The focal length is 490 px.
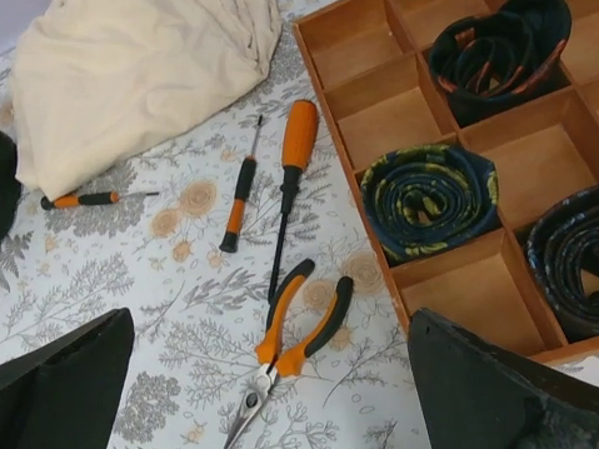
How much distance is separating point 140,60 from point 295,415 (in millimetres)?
400

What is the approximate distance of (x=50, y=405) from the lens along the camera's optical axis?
0.296 ft

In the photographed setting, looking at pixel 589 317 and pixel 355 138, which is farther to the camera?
pixel 355 138

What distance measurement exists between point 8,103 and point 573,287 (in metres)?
0.659

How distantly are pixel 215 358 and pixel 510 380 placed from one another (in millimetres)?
350

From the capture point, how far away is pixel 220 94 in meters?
0.491

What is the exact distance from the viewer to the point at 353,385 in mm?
370

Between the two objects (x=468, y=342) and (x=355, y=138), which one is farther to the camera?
(x=355, y=138)

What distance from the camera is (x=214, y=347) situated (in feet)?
1.355

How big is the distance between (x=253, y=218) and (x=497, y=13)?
250 mm

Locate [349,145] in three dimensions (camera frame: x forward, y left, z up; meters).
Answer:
(0.446, -0.044, 0.070)

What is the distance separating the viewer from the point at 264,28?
1.668 feet

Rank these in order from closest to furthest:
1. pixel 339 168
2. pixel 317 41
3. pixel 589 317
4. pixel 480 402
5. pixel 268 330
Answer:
pixel 480 402, pixel 589 317, pixel 268 330, pixel 339 168, pixel 317 41

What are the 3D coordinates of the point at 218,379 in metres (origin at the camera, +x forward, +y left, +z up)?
(0.402, 0.069, -0.131)

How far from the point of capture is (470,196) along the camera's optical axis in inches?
13.84

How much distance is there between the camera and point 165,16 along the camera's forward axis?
21.09 inches

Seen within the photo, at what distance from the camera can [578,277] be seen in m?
0.319

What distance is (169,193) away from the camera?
1.602 feet

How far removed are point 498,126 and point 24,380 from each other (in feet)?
1.207

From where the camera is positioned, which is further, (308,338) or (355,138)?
(355,138)

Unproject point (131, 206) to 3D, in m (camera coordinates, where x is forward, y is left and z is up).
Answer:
(0.496, 0.173, 0.018)

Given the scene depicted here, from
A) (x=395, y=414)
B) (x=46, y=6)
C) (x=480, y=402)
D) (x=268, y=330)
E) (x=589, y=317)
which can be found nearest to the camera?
(x=480, y=402)

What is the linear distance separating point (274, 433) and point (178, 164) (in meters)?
0.278
